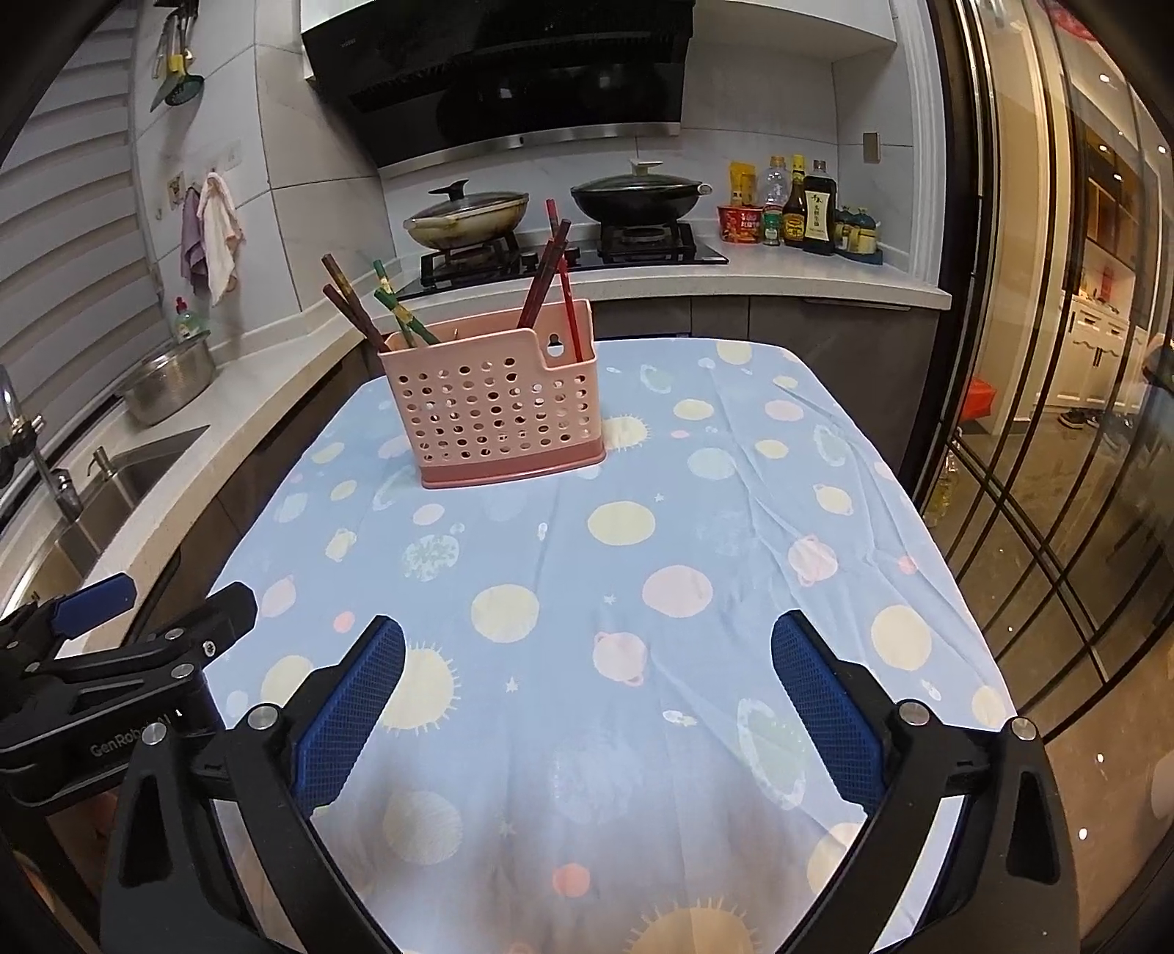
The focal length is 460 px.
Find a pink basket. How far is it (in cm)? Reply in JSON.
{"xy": [491, 409], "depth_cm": 38.1}
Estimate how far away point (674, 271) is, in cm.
79.9
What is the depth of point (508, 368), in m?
0.36
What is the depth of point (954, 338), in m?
0.79
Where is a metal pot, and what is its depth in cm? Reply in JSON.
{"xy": [483, 216], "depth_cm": 87.0}
